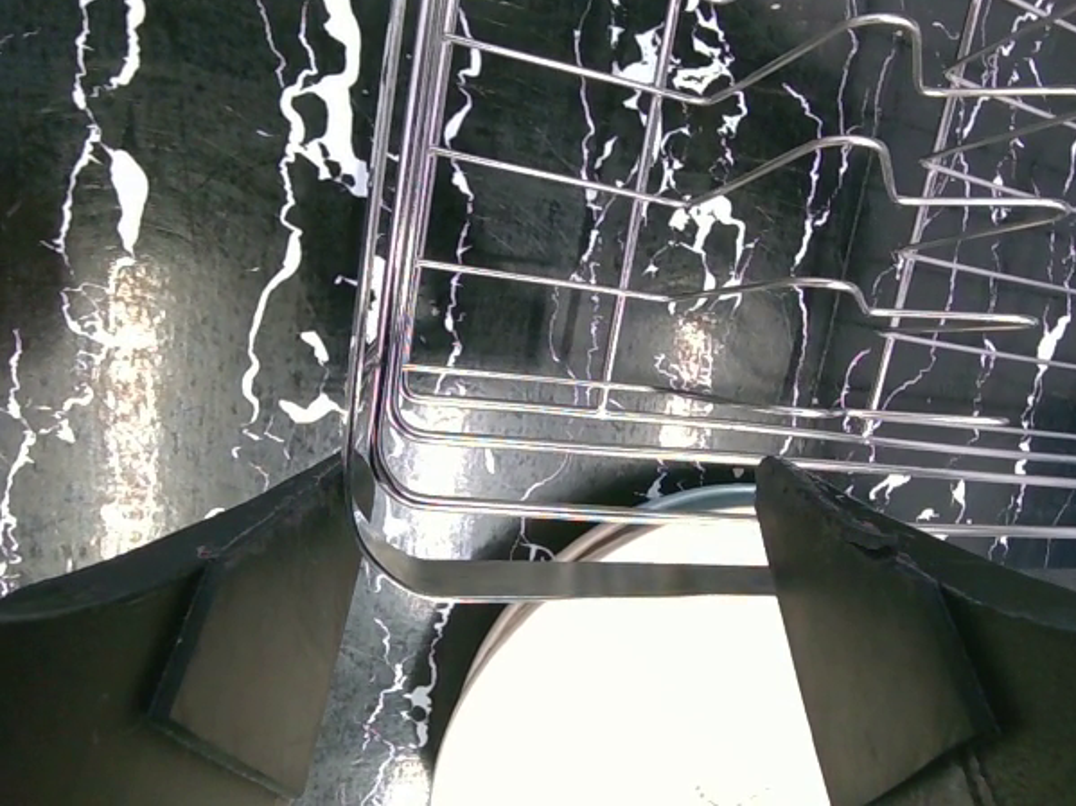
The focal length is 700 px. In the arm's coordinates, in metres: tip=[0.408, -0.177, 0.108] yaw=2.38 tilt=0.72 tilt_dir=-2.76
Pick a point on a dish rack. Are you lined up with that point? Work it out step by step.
Dish rack: at (444, 410)
Spot straight below the gripper: (473, 379)
Error right in the image ≈ -0.010 m
Error up in the image ≈ -0.011 m
Image right, in the arm's axes = (cos(yaw), sin(yaw)) = (cos(2.38), sin(2.38)) = (-0.724, 0.690)
Image up, in the arm's axes = (-sin(yaw), cos(yaw)) = (-0.690, -0.724)
Move = error right * image right + error up * image up = -0.010 * (-0.724, 0.690) + (-0.011) * (-0.690, -0.724) = (0.015, 0.001) m
New position = tip + move = (0.408, -0.177) + (0.015, 0.001) = (0.423, -0.176) m
Distance to move = sqrt(0.015^2 + 0.001^2) = 0.015 m
Lined up (within 0.02 m)? 0.015 < 0.02, so yes
